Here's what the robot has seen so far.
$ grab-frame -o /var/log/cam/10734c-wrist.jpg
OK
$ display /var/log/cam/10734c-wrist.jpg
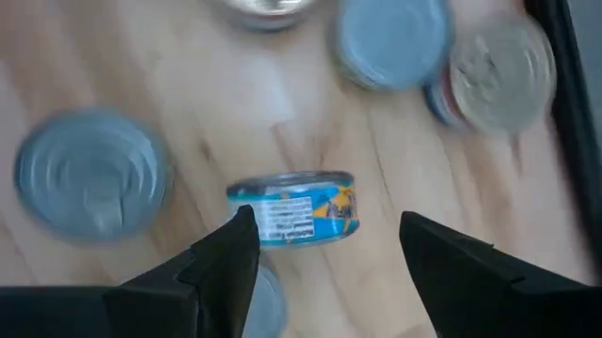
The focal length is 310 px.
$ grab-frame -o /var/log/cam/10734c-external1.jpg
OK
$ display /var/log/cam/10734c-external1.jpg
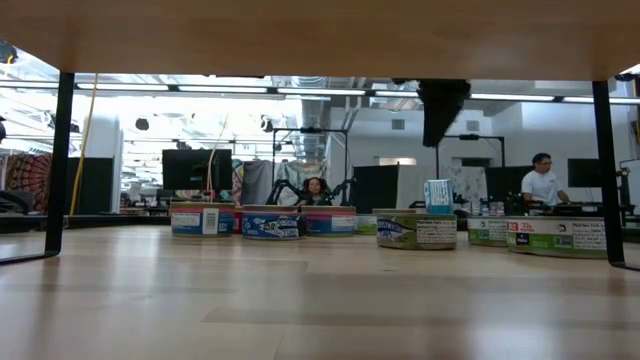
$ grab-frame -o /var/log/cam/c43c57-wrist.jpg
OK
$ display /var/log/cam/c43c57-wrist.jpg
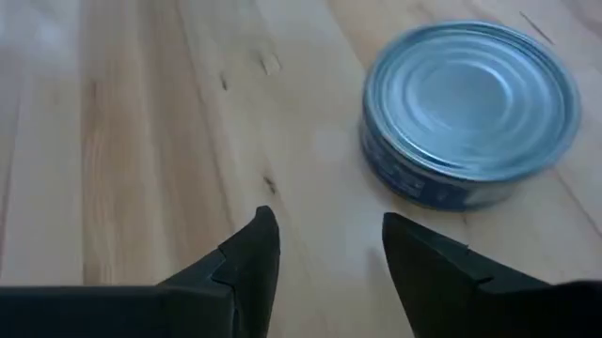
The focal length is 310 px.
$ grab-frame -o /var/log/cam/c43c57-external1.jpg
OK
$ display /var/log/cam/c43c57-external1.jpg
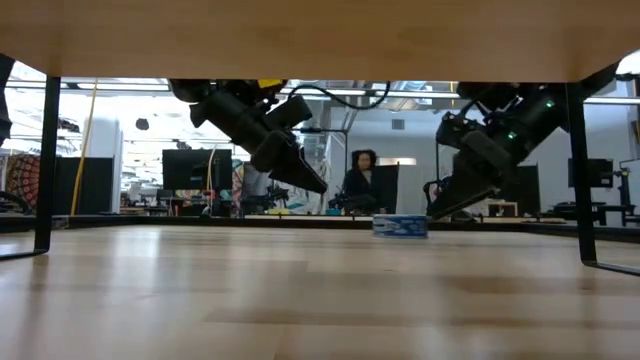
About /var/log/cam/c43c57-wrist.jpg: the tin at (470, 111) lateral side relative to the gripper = right
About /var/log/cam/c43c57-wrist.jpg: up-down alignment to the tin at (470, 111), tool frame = up by 36 mm
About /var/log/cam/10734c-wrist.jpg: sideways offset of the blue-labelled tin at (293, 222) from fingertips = left by 17 mm
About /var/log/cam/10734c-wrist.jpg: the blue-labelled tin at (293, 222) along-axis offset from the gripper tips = 41 mm
